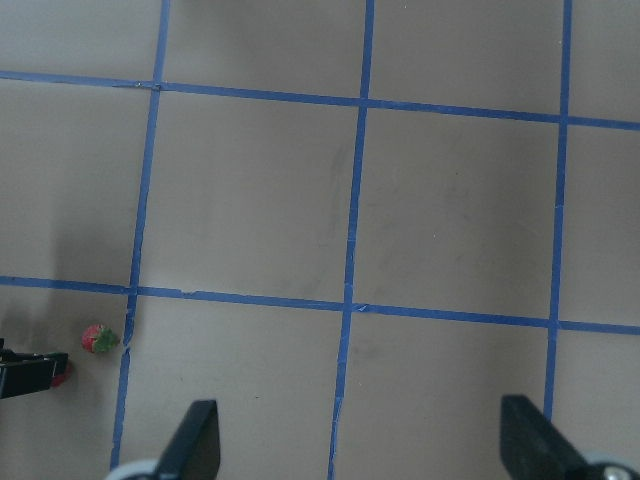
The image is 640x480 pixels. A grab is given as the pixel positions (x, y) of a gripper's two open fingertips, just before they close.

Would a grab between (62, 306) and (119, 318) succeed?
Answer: No

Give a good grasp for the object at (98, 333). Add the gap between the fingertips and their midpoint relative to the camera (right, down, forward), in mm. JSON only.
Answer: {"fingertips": [[95, 315], [109, 358]], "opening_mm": 50, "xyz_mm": [-243, 106, 516]}

